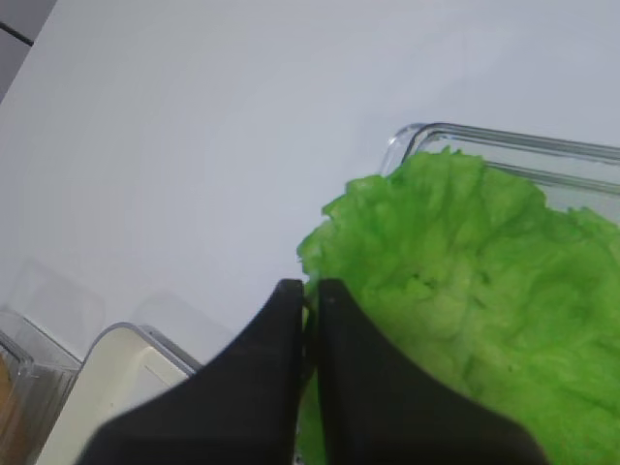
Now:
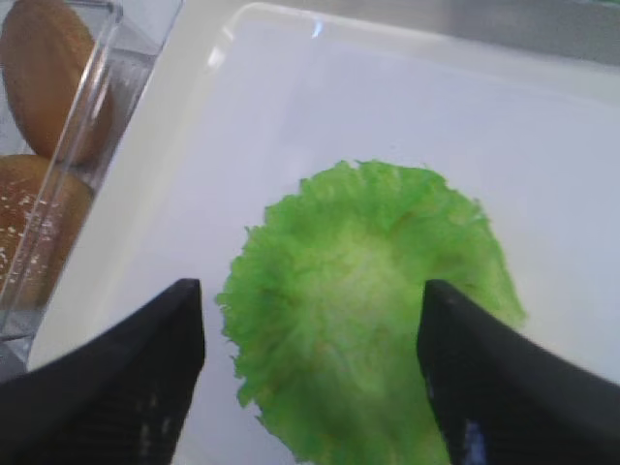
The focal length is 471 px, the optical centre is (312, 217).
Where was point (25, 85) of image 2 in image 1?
out of view
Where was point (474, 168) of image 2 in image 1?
out of view
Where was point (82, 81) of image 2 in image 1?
out of view
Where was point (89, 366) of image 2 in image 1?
on the gripper
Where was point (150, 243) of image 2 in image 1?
out of view
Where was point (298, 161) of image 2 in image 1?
out of view
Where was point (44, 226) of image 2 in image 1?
out of view
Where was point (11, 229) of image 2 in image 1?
out of view
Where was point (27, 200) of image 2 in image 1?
out of view
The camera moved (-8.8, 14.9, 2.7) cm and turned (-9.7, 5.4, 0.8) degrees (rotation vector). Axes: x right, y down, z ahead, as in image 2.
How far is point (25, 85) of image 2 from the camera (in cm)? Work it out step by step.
In image 1: out of view, so can't triangulate
Depth by eye ~ 27.4 cm
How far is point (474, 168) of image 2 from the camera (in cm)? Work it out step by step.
In image 1: out of view, so can't triangulate
Depth by eye ~ 19.1 cm
